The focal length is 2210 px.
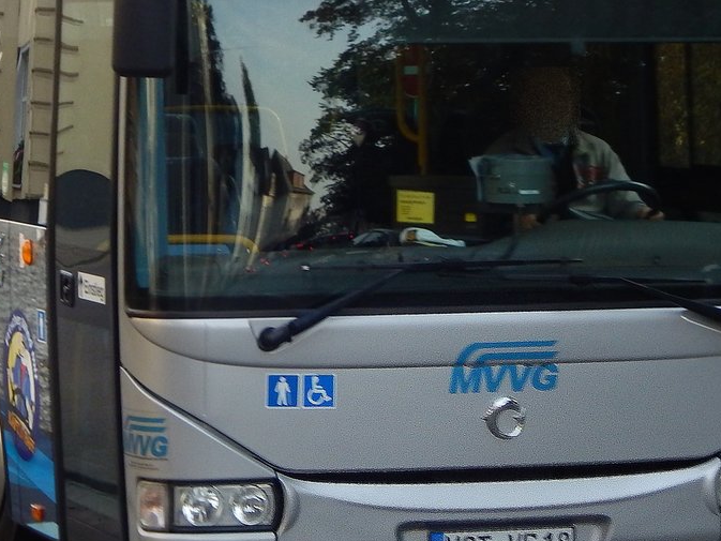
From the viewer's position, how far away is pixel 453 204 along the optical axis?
7.20 m

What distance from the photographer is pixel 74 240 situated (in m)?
7.53

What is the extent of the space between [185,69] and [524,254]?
4.17 ft

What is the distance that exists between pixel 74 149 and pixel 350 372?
1.29 meters

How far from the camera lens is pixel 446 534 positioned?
7.23m

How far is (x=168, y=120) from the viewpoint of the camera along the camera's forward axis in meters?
7.01

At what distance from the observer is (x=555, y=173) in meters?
7.33

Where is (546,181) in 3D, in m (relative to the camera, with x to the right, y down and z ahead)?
(0.61, -0.29, 7.31)

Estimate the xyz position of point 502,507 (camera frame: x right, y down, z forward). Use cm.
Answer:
(46, 77, 726)

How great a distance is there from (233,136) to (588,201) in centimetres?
123

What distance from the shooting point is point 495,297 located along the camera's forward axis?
7.23 m

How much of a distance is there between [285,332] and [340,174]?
0.54m

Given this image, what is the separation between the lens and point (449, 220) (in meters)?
7.21

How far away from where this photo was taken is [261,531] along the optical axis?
7087 mm

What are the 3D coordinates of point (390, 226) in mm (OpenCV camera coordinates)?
(97, -142, 7150)

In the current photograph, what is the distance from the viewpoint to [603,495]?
737 centimetres

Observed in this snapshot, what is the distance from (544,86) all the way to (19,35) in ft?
6.78

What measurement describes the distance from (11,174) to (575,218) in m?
2.17
